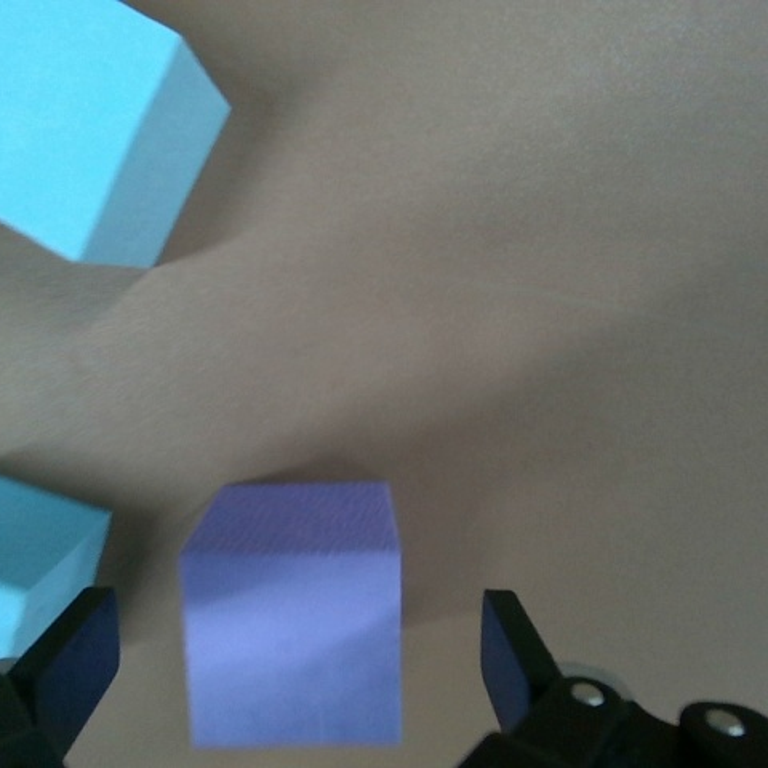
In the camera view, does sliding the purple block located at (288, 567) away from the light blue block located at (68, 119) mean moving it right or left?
Right.

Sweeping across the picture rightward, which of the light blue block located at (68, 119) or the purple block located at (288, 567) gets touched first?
The light blue block.

